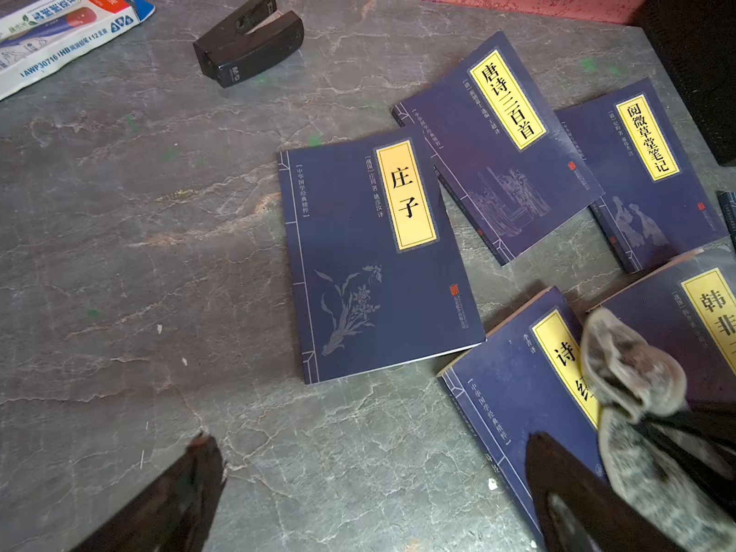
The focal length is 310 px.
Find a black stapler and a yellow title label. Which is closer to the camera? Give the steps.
Black stapler: at (238, 52), depth ≈ 28.1 cm
Yellow title label: at (492, 75), depth ≈ 31.3 cm
Comparison: 28.1 < 31.3
Answer: black stapler
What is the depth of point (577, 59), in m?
0.407
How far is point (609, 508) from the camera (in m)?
0.065
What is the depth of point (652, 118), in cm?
34.8
